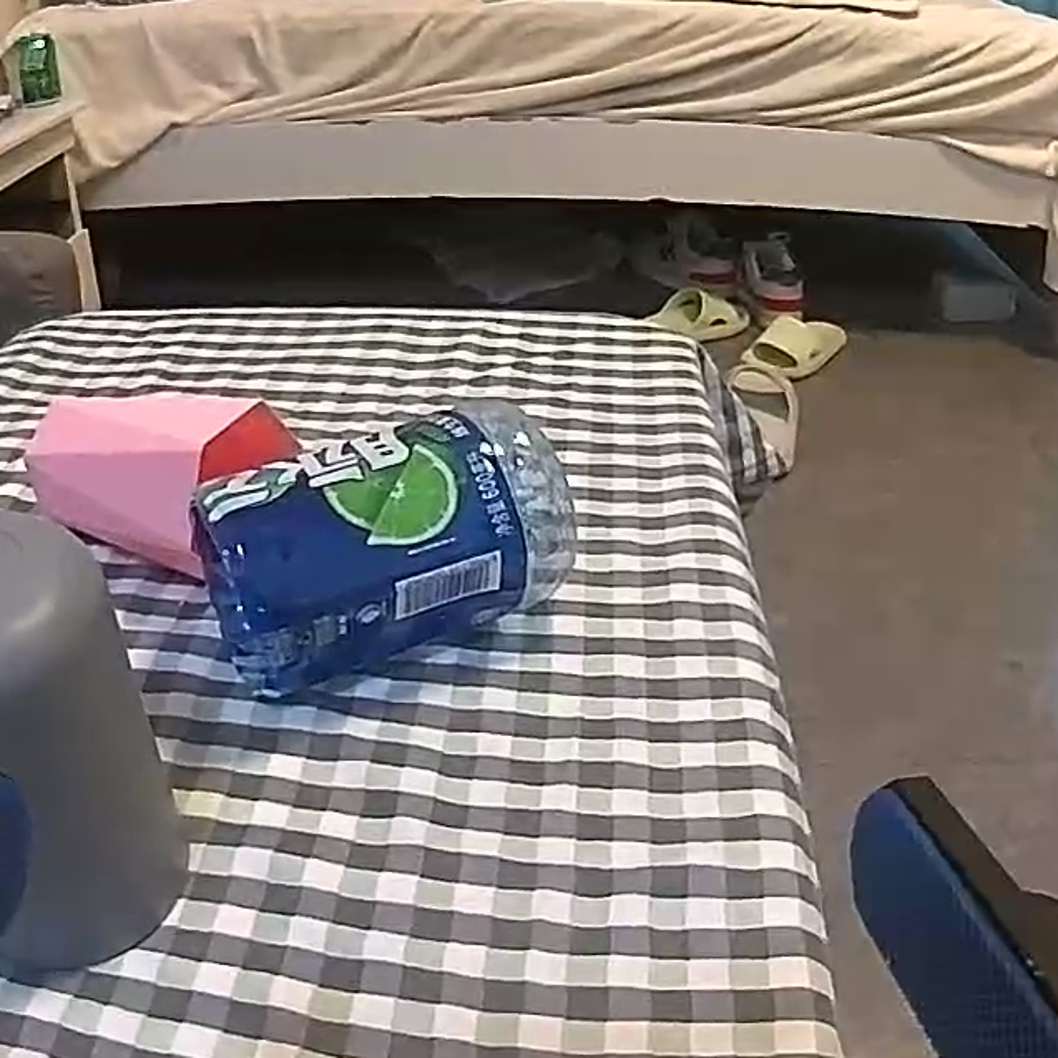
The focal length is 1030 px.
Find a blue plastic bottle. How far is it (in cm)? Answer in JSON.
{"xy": [366, 548], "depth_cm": 29.6}
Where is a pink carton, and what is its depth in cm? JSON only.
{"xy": [117, 467], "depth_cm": 35.3}
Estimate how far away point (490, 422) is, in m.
0.33
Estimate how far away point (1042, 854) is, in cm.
80.2
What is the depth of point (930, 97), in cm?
145.5
